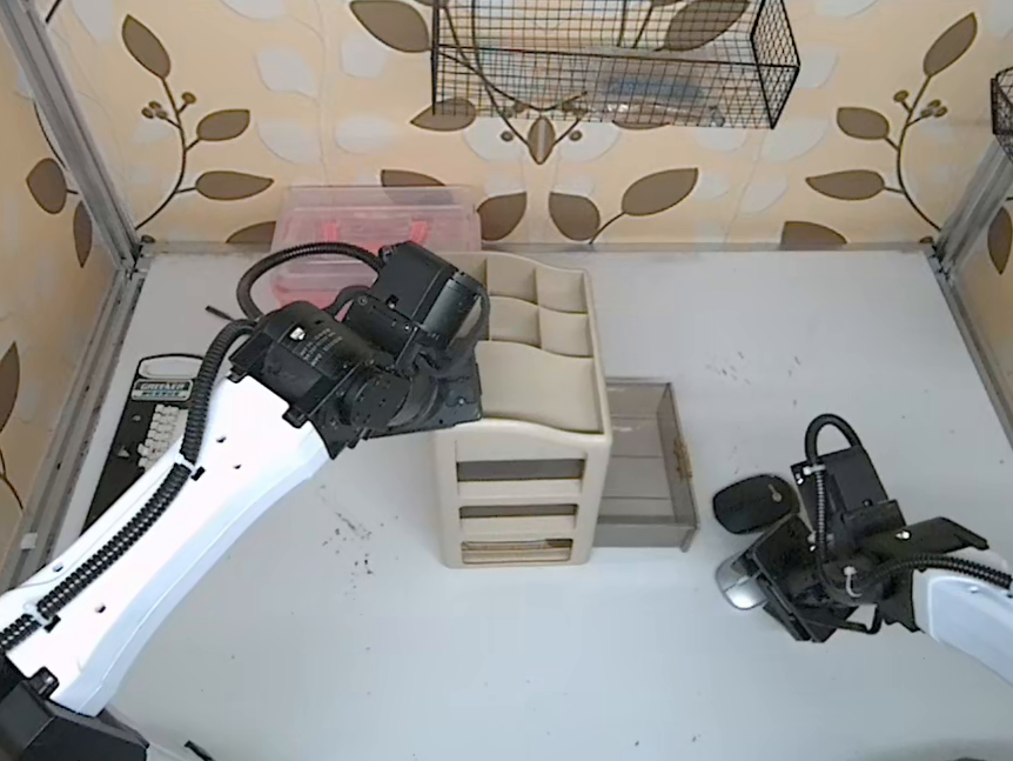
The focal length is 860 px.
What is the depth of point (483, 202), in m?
1.21
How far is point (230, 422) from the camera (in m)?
0.47
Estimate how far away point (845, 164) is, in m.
1.16
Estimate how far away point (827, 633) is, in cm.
78.1
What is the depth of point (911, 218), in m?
1.24
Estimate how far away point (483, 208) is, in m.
1.22
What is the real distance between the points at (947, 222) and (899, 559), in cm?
78.3
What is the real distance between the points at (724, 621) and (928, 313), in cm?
55.6
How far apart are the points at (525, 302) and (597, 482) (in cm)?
18.0
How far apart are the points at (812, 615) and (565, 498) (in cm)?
24.5
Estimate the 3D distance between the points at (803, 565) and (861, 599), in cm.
11.2
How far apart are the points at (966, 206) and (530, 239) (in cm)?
60.7
